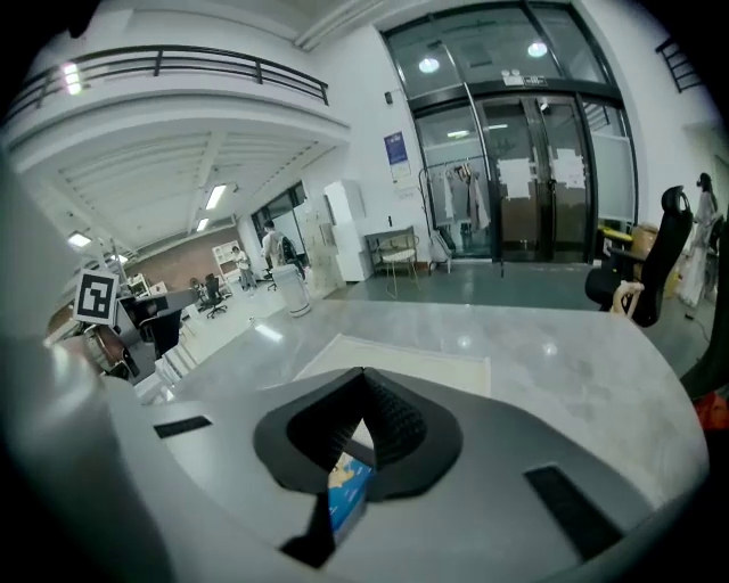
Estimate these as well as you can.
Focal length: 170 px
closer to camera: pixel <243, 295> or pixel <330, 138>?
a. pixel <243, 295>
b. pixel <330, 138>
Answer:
b. pixel <330, 138>
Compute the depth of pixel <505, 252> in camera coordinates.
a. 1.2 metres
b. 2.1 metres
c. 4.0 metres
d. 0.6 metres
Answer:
b. 2.1 metres
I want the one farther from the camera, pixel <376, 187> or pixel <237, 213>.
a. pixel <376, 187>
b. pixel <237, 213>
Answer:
b. pixel <237, 213>
